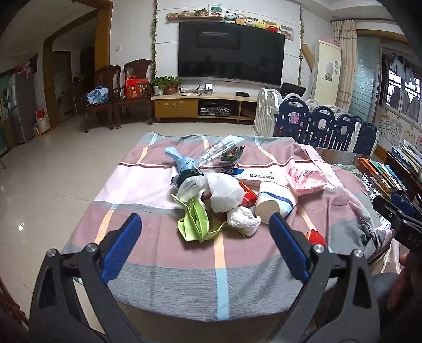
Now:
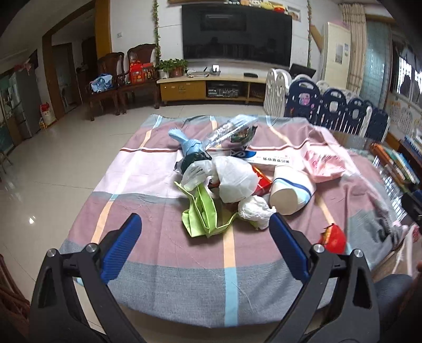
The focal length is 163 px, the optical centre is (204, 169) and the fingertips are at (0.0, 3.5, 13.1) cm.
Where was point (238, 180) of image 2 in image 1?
[227, 193]
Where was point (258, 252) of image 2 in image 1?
[245, 256]
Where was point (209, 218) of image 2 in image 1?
[202, 225]
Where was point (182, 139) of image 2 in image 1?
[176, 157]
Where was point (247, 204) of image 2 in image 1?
[234, 214]
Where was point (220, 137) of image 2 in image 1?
[211, 156]
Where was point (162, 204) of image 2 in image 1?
[159, 214]
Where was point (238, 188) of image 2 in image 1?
[227, 199]
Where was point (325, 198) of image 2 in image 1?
[307, 209]
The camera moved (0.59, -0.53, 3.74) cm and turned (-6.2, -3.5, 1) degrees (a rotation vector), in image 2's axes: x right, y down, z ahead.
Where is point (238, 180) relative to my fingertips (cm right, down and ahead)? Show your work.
Match in image 1: (227, 193)
Lens distortion: small
Corrected for the turn = (227, 193) rotated by (6.2, 3.5, -1) degrees = (237, 175)
Parallax in y = 175 - 180 = -5 px, too small to triangulate
Depth by eye ≈ 20.2 cm
Right of the camera = (x - centre x) · depth / focal length = (238 - 204) · 20.2 / 163 = 4.2 cm
Down from the camera = (y - centre y) · depth / focal length = (180 - 169) · 20.2 / 163 = 1.4 cm
From the fingertips = (right, down, depth) - fingertips = (4.2, 1.4, 20.2) - (0.0, 3.5, 13.1) = (4.2, -2.1, 7.1) cm
Would closing now pinch that exact spot? no
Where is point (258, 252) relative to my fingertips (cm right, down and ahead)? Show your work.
Match in image 1: (245, 256)
Lens distortion: large, but it has little effect on this depth
Corrected for the turn = (245, 256) rotated by (6.2, 3.5, -1) degrees = (255, 235)
Parallax in y = 235 - 252 = -17 px
Pixels from centre = 235 - 169 = 66 px
Depth = (focal length · move down - pixels from centre · move ahead) / parallax = (163 · (-0.53) - 66 · 3.74) / (-17) = (-86.39 - 246.84) / (-17) = -333.23 / (-17) = 19.6 cm
Right of the camera ≈ 7.4 cm
Down from the camera ≈ 11.6 cm
From the fingertips = (right, down, depth) - fingertips = (7.4, 11.6, 19.6) - (0.0, 3.5, 13.1) = (7.4, 8.1, 6.5) cm
Would closing now pinch that exact spot? no
